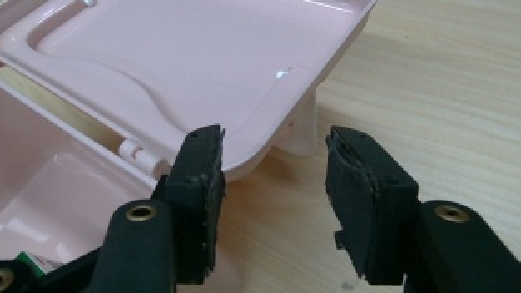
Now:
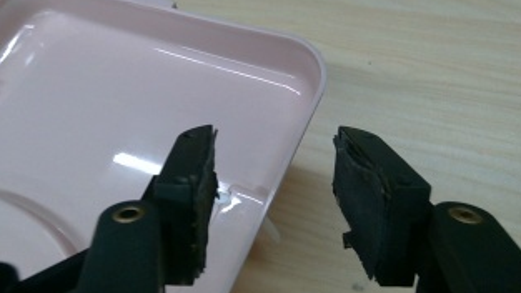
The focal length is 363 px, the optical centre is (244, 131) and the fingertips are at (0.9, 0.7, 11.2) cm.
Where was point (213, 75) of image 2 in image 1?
[278, 1]
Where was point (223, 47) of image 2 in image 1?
out of view
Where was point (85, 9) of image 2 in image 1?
out of view
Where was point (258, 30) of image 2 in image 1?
out of view
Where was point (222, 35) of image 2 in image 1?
out of view
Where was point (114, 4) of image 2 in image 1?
out of view
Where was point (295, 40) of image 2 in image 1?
out of view
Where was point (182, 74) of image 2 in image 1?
[253, 1]
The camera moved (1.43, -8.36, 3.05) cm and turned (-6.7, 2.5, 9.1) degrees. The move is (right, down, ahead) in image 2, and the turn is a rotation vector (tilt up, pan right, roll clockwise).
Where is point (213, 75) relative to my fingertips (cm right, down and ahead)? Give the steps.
Same point in image 1: (278, 1)
Lens distortion: small
Corrected for the turn = (278, 1) rotated by (6.7, -2.5, -9.1) degrees = (238, -51)
Disparity in y = -51 − 75 = -126 px
Pixels from centre = -51 − 131 = -182 px
Depth = (focal length × move down − pixels from centre × move ahead) ÷ disparity = (363 × (-8.36) − (-182) × 3.05) ÷ (-126) = (-3034.68 − (-555.1)) ÷ (-126) = -2479.58 ÷ (-126) = 19.7 cm
Right of the camera = (x − centre x) × depth ÷ focal length = (213 − 244) × 19.7 ÷ 363 = -1.7 cm
Down from the camera = (y − centre y) × depth ÷ focal length = (75 − 131) × 19.7 ÷ 363 = -3.0 cm
Offset = (right, down, depth) − fingertips = (-1.7, -3.0, 19.7) − (0.9, 0.7, 11.2) = (-2.6, -3.7, 8.5) cm
Would closing now pinch that exact spot? no
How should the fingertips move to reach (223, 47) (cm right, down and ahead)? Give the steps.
Same point in image 1: out of view, so can't triangulate
Estimated depth ≈ 19.4 cm
Right of the camera = (x − centre x) × depth ÷ focal length = (223 − 244) × 19.4 ÷ 363 = -1.1 cm
Down from the camera = (y − centre y) × depth ÷ focal length = (47 − 131) × 19.4 ÷ 363 = -4.5 cm
Offset = (right, down, depth) − fingertips = (-1.1, -4.5, 19.4) − (0.9, 0.7, 11.2) = (-2.0, -5.2, 8.2) cm
Would closing now pinch that exact spot? no
